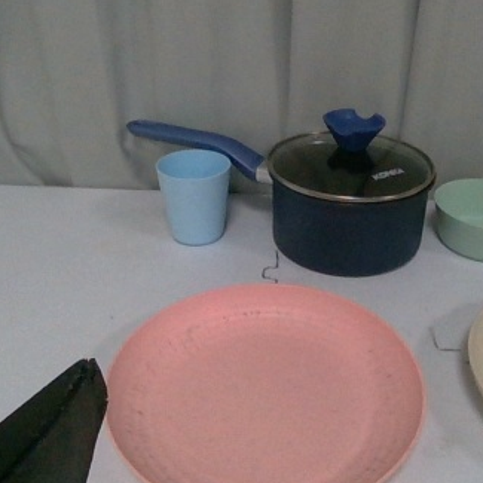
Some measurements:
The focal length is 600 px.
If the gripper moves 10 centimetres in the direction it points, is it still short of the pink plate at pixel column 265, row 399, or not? Yes.
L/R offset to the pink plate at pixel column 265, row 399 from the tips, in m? Roughly 0.019 metres to the left for the pink plate at pixel column 265, row 399.
